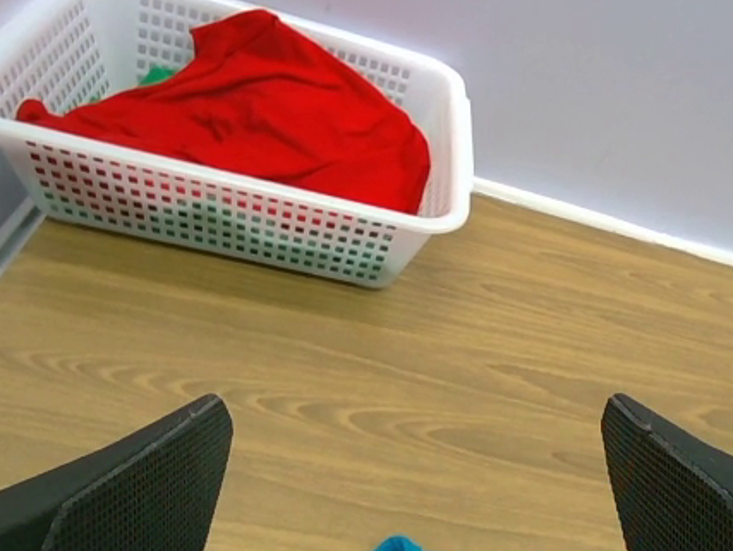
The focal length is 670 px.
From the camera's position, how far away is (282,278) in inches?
21.61

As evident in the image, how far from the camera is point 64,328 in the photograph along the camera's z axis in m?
0.472

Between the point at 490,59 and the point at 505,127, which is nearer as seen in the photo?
the point at 490,59

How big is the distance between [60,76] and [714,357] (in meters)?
0.615

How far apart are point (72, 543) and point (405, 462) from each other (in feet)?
1.228

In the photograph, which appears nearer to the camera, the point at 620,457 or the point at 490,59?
the point at 620,457

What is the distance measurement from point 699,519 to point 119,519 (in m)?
0.085

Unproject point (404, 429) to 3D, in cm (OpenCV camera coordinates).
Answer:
(2.7, 10.8, 46.6)

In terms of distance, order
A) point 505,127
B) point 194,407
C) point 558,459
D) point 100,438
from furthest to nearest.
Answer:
point 505,127, point 558,459, point 100,438, point 194,407

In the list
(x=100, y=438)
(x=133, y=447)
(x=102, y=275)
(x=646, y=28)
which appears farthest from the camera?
(x=646, y=28)

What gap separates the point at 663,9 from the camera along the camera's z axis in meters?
0.592

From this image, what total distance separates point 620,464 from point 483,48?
0.575m

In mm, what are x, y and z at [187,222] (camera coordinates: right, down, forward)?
(-129, -38, 513)

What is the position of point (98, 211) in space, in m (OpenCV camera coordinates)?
(-0.194, -0.045, 0.517)

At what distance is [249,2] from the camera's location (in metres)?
0.656

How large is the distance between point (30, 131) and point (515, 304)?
385 mm

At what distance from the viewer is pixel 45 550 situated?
84mm

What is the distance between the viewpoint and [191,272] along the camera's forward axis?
1.752 feet

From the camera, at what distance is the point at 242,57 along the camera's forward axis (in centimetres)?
63.1

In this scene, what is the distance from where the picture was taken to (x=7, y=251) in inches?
20.86

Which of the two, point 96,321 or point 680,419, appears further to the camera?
point 680,419

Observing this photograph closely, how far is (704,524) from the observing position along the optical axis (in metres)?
0.087

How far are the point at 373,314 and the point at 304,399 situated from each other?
0.103 metres
